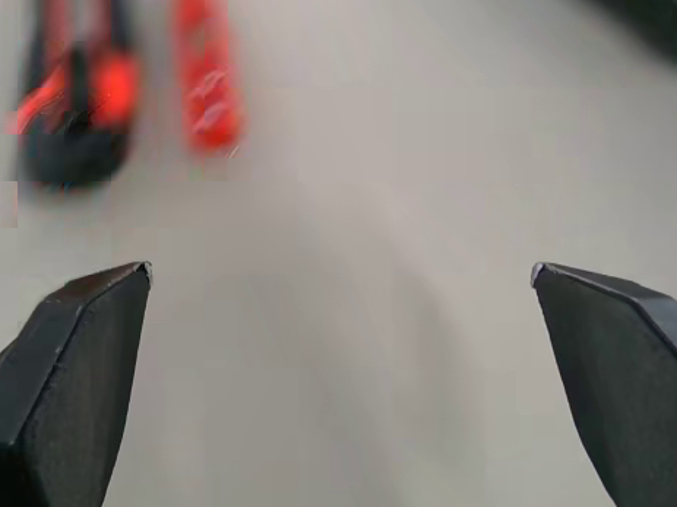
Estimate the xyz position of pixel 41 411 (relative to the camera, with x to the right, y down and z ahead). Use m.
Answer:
(-0.031, 0.017, 0.058)

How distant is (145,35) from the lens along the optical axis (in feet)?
0.694

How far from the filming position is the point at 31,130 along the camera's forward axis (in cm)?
17.4

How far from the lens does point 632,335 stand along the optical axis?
0.077 metres

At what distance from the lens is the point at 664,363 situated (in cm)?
7.1

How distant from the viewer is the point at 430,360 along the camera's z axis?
0.539 ft

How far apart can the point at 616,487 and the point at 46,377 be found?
7.5 cm

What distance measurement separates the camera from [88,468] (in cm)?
7.0

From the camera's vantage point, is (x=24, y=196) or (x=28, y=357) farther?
(x=24, y=196)

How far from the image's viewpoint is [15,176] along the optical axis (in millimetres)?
183

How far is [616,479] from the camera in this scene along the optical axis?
0.081m

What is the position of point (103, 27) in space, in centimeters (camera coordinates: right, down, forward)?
(-8.2, -7.9, 19.5)

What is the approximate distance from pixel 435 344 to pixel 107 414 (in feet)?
0.353

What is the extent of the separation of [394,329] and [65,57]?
0.140m

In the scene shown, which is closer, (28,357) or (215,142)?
(28,357)

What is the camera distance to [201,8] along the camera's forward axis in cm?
21.1

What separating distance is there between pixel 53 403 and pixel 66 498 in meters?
0.012

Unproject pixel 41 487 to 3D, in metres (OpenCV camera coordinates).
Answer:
(-0.032, 0.025, 0.058)

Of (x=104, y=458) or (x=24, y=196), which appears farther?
(x=24, y=196)

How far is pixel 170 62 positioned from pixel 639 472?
0.630 feet
